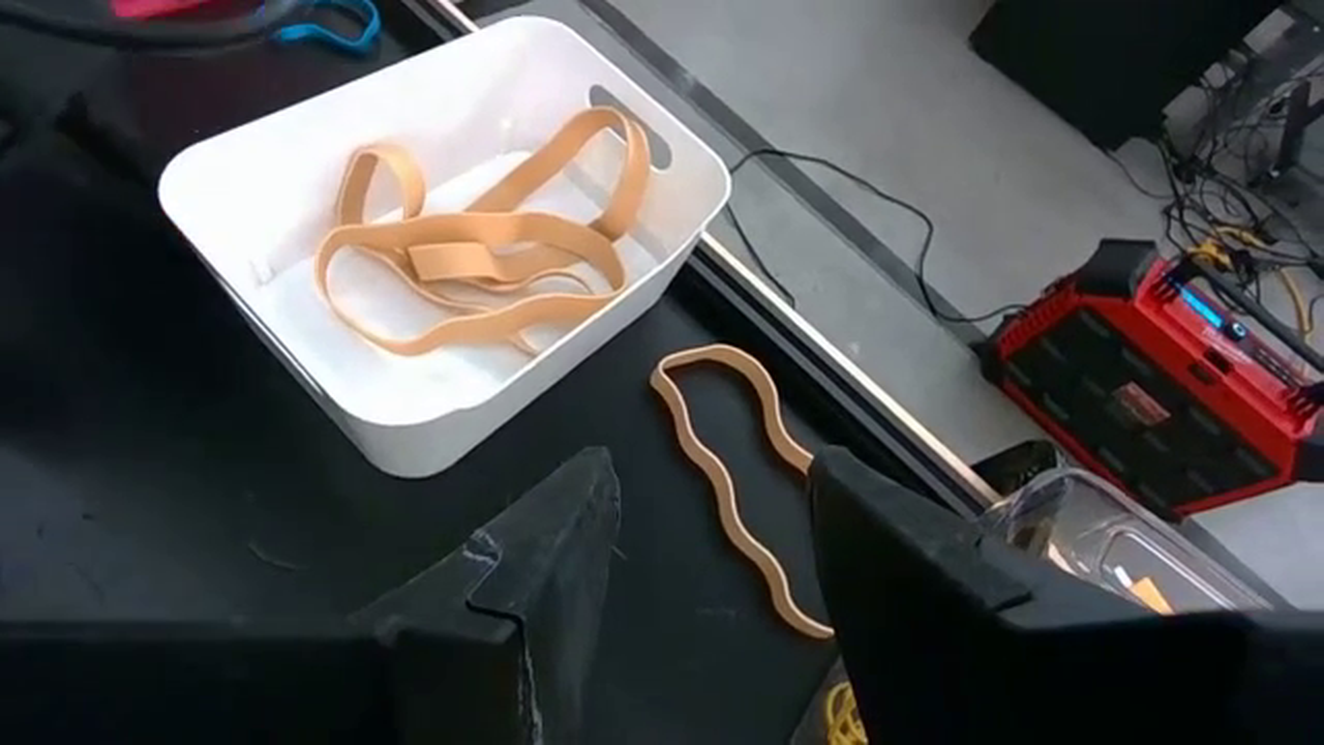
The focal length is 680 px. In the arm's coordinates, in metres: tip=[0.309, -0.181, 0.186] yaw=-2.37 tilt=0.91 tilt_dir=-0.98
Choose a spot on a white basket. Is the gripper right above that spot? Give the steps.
White basket: at (470, 102)
Spot straight below the gripper: (577, 650)
Gap right in the image ≈ -0.074 m
Gap up in the image ≈ 0.230 m
Image right, in the arm's axes = (cos(yaw), sin(yaw)) = (cos(-2.37), sin(-2.37)) = (-0.717, -0.697)
Image up, in the arm's axes = (-sin(yaw), cos(yaw)) = (0.697, -0.717)
Move = gap right × image right + gap up × image up = -0.074 × (-0.717, -0.697) + 0.230 × (0.697, -0.717) = (0.213, -0.113) m
Target = tip + move = (0.309, -0.181) + (0.213, -0.113) = (0.522, -0.294) m
Distance to move = √(0.213² + (-0.113)²) = 0.241 m
Lined up (within 0.02 m)? 0.241 ≥ 0.02, so no
